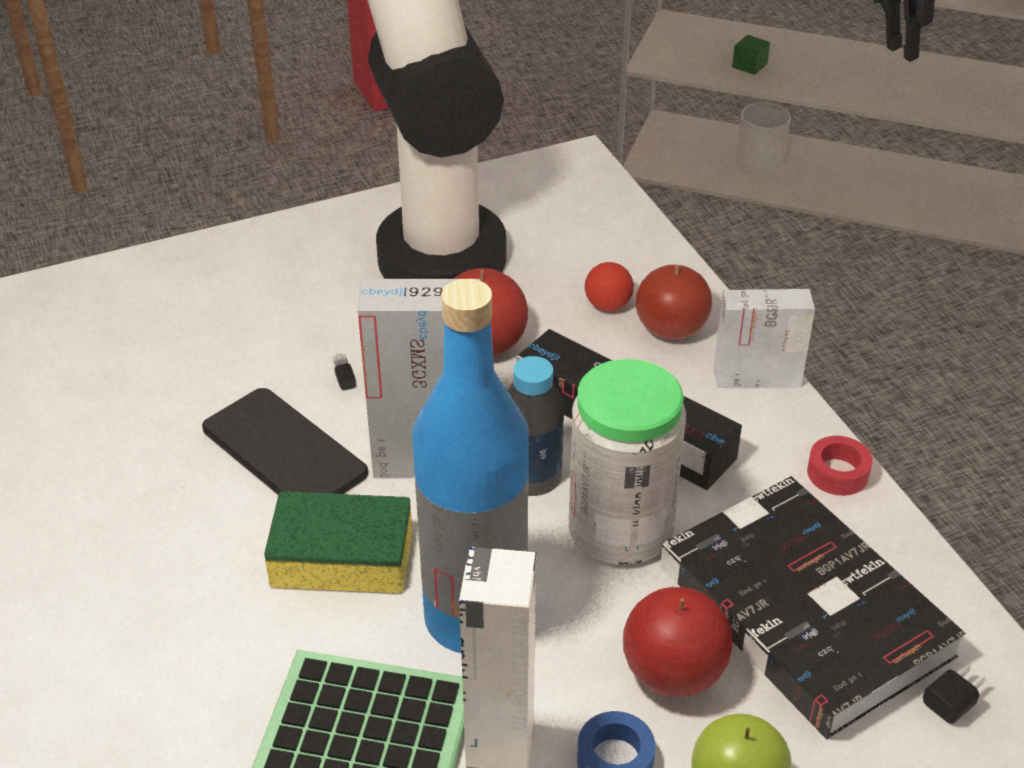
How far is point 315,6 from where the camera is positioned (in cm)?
326.8

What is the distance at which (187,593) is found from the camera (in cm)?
109.1

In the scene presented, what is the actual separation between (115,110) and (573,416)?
2155mm

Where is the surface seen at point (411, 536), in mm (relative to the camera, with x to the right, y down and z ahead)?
(-78, 118, 1129)

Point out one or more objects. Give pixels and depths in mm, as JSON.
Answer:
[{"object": "jar", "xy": [625, 461], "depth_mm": 1029}]

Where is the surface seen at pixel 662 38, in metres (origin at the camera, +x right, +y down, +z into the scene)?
(0.278, -0.639, 2.702)

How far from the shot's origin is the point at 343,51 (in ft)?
10.238

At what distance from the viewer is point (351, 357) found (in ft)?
4.227

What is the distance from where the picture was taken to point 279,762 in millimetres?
964

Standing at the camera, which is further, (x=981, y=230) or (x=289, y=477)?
(x=981, y=230)

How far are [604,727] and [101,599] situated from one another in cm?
38.8

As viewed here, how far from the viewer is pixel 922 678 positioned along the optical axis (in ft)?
3.387

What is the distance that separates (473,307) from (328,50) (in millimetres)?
2384

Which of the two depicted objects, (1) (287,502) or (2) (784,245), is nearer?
(1) (287,502)

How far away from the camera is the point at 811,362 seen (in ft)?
7.803

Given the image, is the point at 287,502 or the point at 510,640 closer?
the point at 510,640

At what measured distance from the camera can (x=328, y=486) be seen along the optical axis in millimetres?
1161

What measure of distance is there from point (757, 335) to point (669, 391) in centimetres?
20.6
